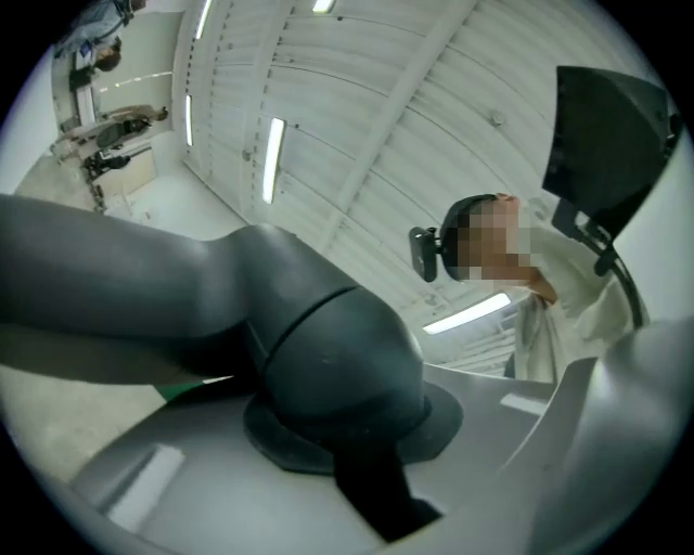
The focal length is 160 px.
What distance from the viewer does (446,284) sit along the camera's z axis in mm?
1853

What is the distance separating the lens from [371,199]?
174.4 cm

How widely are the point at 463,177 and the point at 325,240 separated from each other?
1891 millimetres

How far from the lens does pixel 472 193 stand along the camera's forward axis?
118.0 cm

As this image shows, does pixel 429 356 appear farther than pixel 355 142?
Yes

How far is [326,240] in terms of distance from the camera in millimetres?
2411

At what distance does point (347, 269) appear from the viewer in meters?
2.629

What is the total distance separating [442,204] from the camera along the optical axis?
1384 mm

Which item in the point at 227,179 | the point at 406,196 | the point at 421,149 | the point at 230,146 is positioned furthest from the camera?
the point at 227,179

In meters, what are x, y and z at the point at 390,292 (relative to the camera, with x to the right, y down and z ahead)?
(0.689, 0.250, 2.442)

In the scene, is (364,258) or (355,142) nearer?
(355,142)

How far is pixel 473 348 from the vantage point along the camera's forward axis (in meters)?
2.024

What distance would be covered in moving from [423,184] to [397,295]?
5.150ft

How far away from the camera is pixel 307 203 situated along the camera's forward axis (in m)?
2.187

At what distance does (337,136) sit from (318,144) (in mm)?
277

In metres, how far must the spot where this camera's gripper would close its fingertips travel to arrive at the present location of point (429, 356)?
3.539

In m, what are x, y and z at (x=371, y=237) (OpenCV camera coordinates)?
(0.327, -0.486, 2.048)

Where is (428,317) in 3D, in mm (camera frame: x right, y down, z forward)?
(1261, 628, 2293)

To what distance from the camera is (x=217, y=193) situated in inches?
116.84

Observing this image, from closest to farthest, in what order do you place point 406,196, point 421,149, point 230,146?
point 421,149 < point 406,196 < point 230,146

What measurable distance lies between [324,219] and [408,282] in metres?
1.452

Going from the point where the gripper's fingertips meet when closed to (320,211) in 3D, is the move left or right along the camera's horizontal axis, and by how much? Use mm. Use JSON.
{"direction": "left", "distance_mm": 358}

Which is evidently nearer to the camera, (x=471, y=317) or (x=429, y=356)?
(x=471, y=317)

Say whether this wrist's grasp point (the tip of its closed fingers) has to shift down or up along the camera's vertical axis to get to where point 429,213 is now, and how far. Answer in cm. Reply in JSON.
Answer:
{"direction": "up", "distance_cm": 69.5}

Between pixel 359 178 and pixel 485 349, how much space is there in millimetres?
2852

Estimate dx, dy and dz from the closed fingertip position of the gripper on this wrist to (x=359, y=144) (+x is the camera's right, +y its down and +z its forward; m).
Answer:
(0.131, -1.384, 1.287)

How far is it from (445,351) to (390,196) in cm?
273.9
